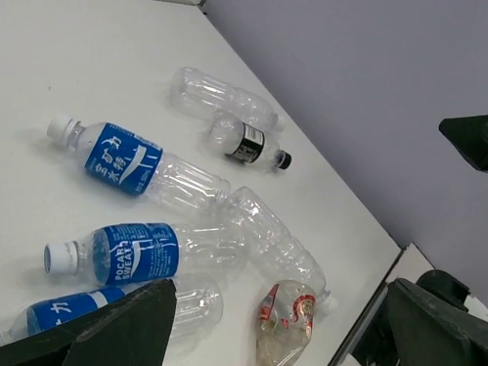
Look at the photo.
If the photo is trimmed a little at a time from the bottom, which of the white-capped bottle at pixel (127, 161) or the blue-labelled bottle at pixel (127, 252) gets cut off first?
The blue-labelled bottle.
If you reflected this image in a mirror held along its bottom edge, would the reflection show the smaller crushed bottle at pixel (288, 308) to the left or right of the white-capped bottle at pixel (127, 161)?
Right.
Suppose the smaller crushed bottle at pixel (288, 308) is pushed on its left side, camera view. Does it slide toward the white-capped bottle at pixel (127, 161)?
No.
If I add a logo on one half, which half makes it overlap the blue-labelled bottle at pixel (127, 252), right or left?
Left.
